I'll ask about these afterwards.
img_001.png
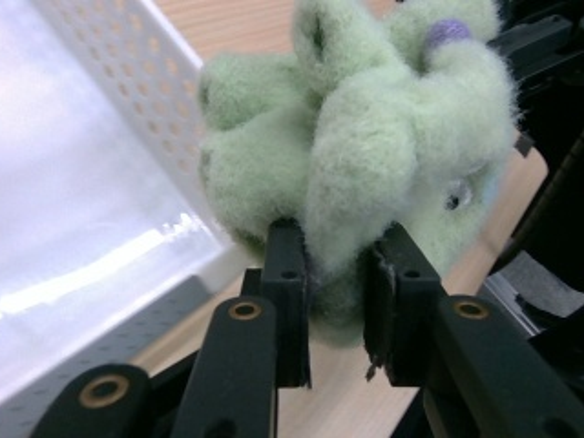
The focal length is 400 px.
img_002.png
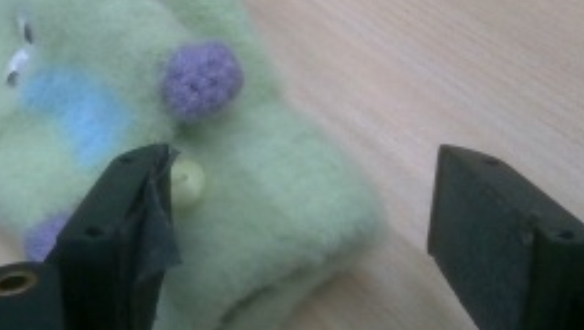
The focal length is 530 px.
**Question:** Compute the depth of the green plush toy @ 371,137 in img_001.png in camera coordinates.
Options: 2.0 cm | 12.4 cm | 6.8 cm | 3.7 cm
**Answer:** 6.8 cm

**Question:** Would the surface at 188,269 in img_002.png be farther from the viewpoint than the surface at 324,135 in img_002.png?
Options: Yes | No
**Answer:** No

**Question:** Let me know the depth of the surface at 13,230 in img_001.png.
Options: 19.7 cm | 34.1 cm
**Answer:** 19.7 cm

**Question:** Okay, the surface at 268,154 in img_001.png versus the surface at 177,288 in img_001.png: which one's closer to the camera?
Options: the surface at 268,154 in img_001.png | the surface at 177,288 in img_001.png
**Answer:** the surface at 268,154 in img_001.png

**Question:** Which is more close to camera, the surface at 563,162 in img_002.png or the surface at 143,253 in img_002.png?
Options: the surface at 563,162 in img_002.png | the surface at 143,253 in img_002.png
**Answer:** the surface at 143,253 in img_002.png

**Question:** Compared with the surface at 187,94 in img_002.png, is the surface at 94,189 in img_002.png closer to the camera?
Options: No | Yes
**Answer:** Yes

